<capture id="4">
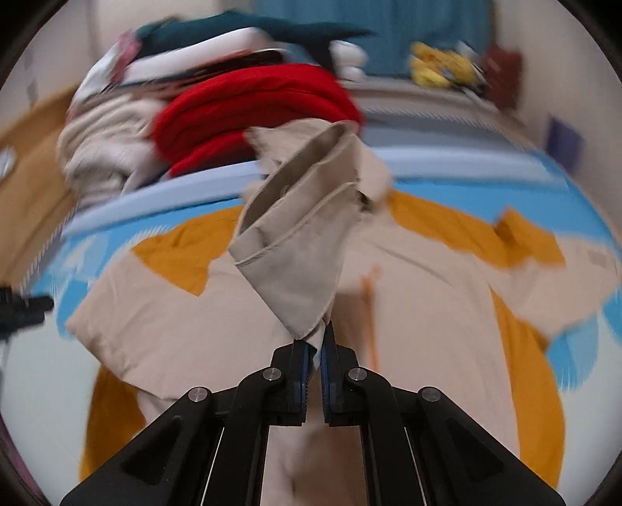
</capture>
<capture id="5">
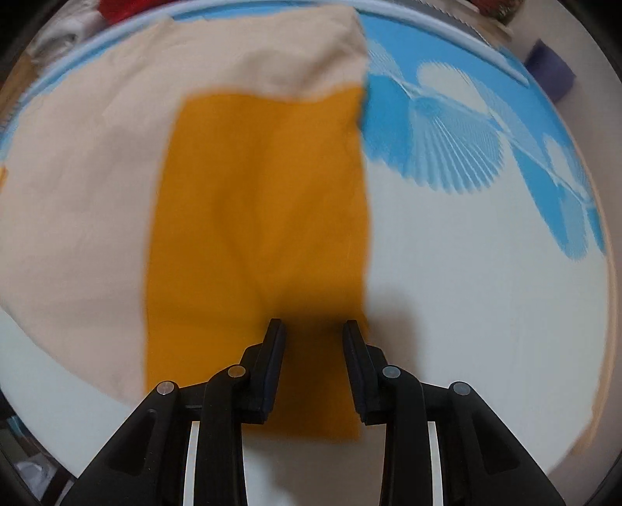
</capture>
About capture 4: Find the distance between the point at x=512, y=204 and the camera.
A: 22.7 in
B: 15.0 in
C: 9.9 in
B: 15.0 in

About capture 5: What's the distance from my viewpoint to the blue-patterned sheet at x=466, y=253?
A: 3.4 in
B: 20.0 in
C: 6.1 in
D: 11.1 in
C: 6.1 in

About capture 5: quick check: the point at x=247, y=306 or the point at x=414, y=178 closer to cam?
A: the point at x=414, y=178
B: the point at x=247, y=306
B: the point at x=247, y=306

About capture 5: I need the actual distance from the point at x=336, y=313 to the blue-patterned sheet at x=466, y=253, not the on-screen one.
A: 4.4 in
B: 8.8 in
A: 4.4 in

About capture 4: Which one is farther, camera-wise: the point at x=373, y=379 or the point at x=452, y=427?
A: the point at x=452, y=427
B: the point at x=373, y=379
B: the point at x=373, y=379

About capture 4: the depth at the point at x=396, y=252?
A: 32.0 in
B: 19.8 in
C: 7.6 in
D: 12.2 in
D: 12.2 in

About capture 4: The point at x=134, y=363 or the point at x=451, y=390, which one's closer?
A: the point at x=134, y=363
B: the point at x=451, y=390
B: the point at x=451, y=390

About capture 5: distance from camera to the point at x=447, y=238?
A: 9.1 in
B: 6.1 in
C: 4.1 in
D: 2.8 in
B: 6.1 in

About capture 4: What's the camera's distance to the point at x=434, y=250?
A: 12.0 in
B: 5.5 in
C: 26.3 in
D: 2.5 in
A: 12.0 in

